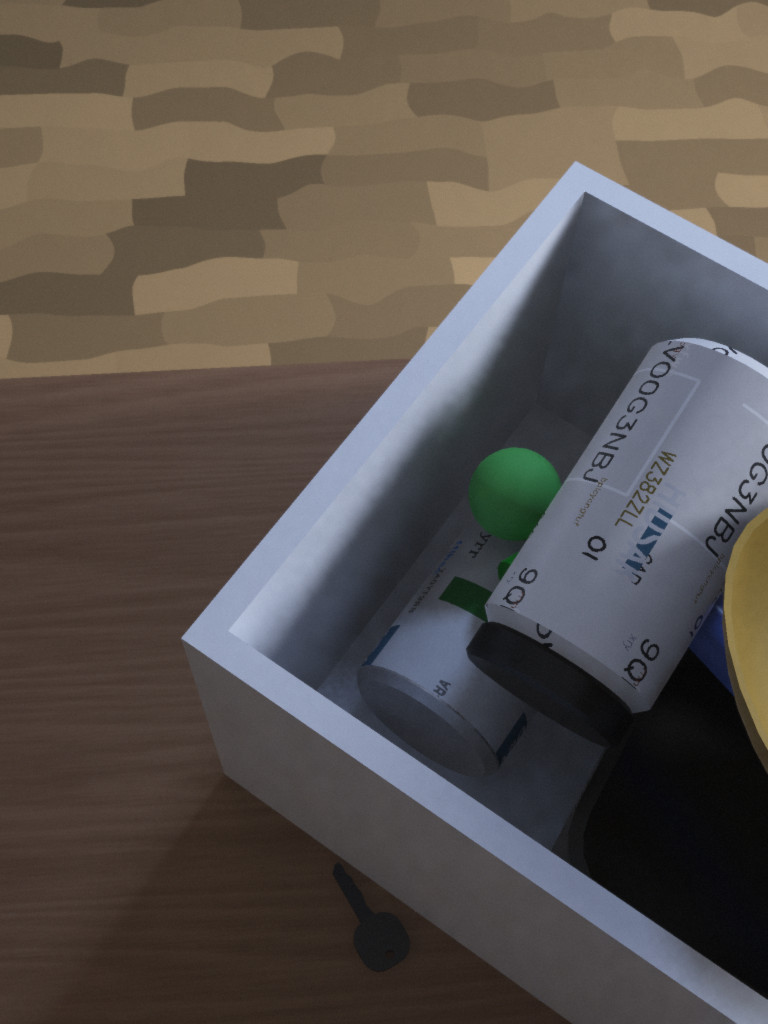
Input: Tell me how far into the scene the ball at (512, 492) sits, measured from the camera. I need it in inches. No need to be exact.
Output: That's 22 inches.
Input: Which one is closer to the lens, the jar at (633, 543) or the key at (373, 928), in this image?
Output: Pretty sure it's the jar.
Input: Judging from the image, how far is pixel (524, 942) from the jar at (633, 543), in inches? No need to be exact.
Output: About 6 inches apart.
